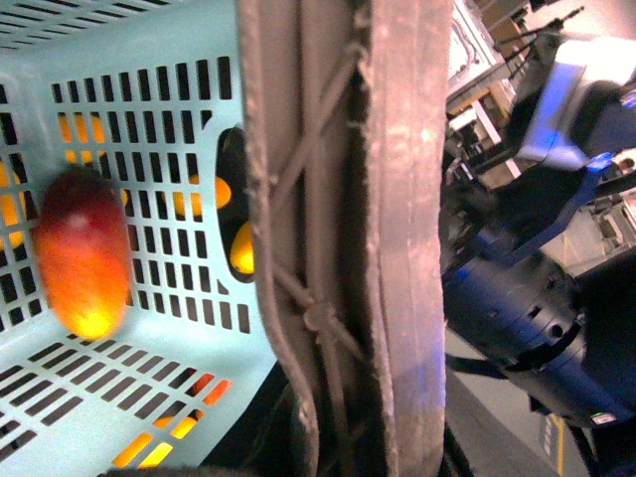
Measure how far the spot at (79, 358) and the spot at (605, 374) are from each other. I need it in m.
~0.324 meters
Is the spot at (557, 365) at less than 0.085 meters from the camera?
No
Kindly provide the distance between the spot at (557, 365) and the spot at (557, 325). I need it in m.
They're about 0.017 meters apart.
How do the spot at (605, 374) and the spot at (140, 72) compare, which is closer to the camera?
The spot at (605, 374), by the look of it.
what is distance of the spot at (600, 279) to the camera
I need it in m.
0.176 meters from the camera.
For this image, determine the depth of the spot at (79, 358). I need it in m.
The spot at (79, 358) sits about 0.292 meters away.
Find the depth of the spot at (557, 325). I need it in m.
Roughly 0.170 meters from the viewpoint.
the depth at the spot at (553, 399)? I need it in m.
That's 0.181 meters.
